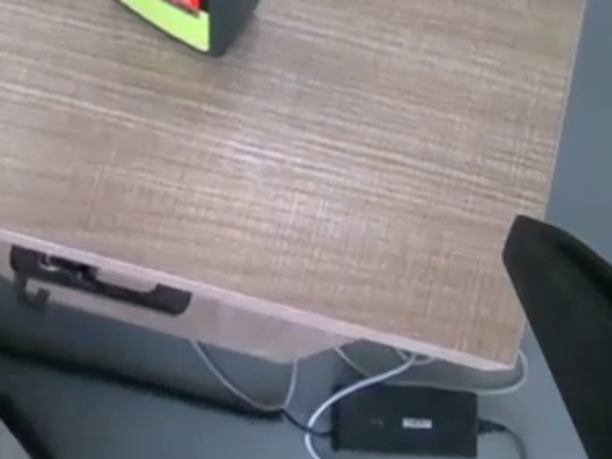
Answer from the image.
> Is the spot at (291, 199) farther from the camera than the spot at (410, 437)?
Nope.
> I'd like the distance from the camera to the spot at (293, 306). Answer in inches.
11.4 in.
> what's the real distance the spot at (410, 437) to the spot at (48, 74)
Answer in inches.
34.1 in.
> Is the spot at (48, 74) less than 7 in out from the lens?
Nope.
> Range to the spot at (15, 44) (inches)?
11.7 in.
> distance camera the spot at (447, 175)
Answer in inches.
12.4 in.
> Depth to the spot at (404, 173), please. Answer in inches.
12.3 in.
